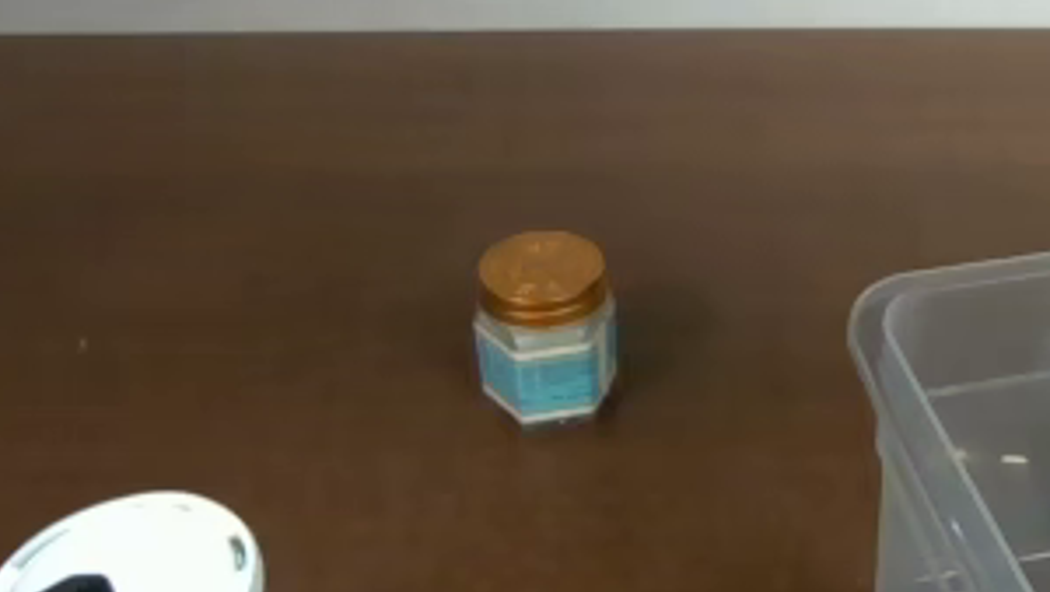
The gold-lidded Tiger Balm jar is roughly 1.6 inches across.
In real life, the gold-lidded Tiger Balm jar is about 2.3 inches long.
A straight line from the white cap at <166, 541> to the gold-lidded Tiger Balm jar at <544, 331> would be 7.1 inches long.
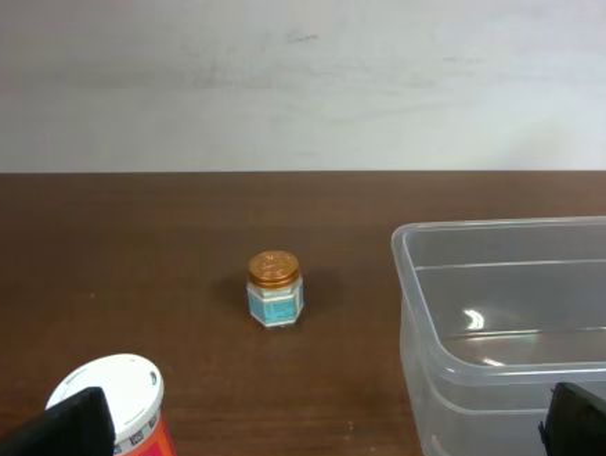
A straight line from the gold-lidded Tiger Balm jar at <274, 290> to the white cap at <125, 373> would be 7.1 inches long.
